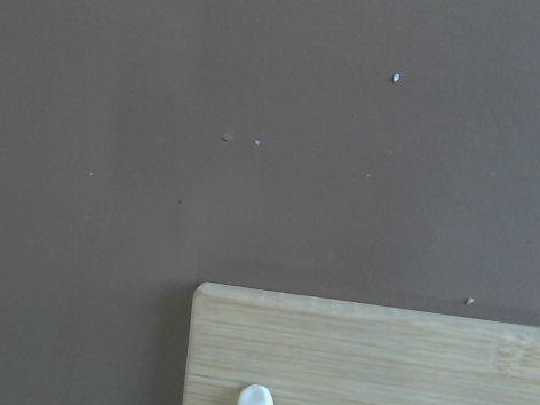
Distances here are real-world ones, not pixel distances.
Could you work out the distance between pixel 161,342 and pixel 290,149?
approx. 11.9 centimeters
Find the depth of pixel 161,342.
approx. 27.3 centimeters
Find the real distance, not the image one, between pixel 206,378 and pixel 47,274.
approx. 10.1 centimeters
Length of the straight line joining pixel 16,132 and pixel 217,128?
approx. 10.9 centimeters
